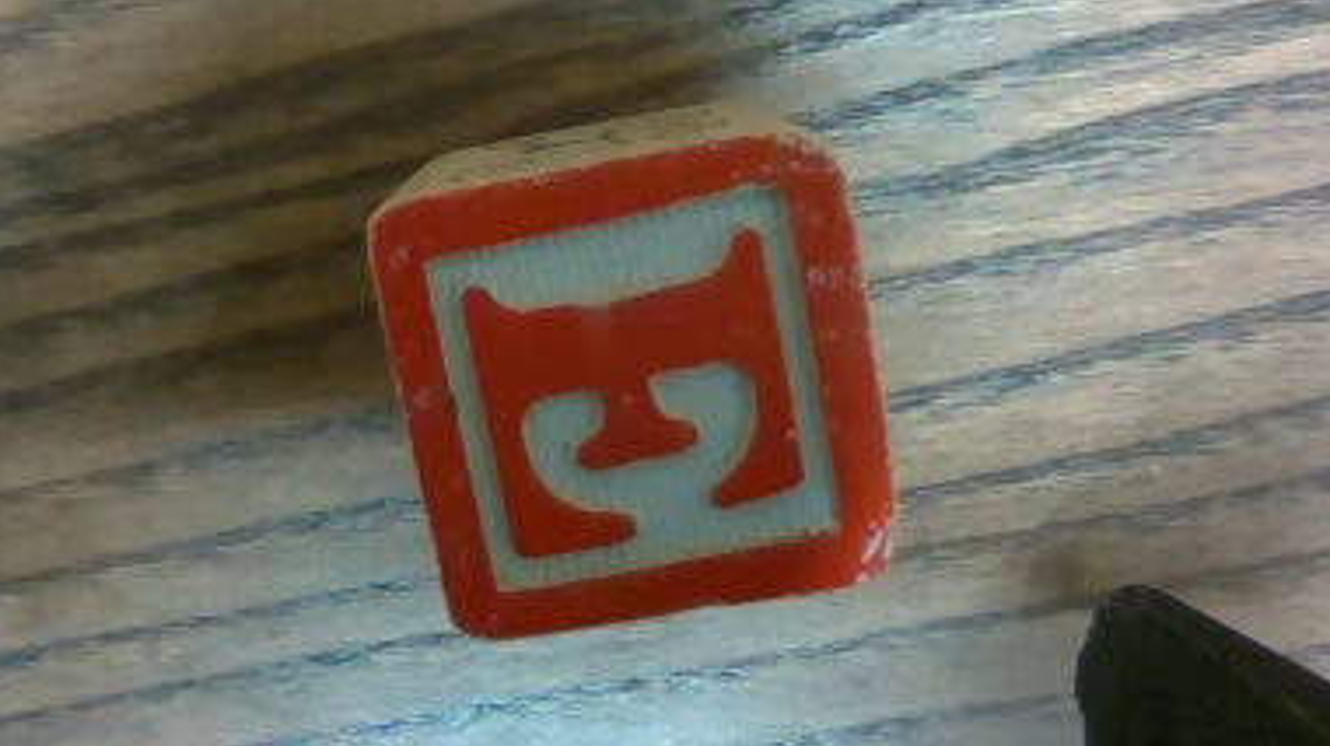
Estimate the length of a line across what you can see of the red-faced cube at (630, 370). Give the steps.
Actual size ≈ 2.9 cm
Opposite edges: (404, 408), (867, 331)
Size in pixels = √((867 - 404)² + (408 - 331)²) = 469 px
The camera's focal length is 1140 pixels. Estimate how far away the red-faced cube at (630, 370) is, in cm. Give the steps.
Distance from the camera = focal length × actual size / size in pixels = 1140 × 2.9 / 469 = 7.0 cm
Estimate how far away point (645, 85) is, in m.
0.099
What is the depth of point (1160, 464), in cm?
10.3
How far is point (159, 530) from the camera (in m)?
0.107
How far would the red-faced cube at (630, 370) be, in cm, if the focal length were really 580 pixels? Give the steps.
Distance from the camera = focal length × actual size / size in pixels = 580 × 2.9 / 469 = 3.6 cm
